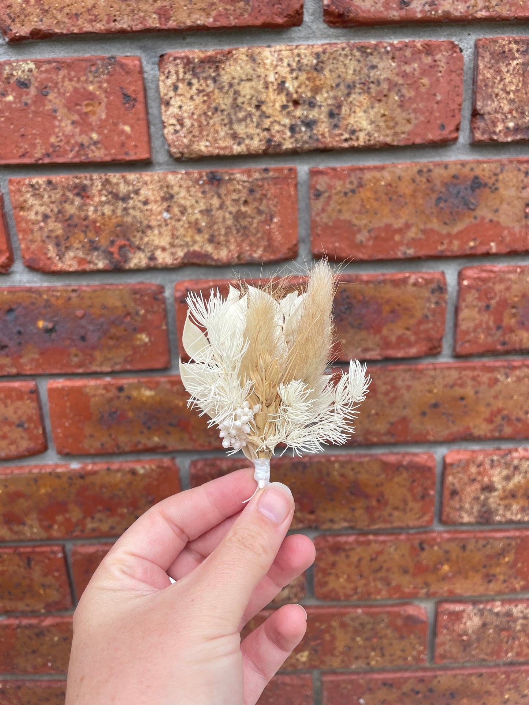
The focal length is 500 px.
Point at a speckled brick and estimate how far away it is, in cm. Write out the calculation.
Location: (309, 97)
Edges: (161, 106), (460, 89)
Apparent size = √((460 - 161)² + (106 - 89)²) = 299 px
True size ≈ 21.5 cm
Depth = focal length × true size / apparent size = 500 × 21.5 / 299 = 36.0 cm
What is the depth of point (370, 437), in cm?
41.3
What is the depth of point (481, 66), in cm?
36.3
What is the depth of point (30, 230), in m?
0.382
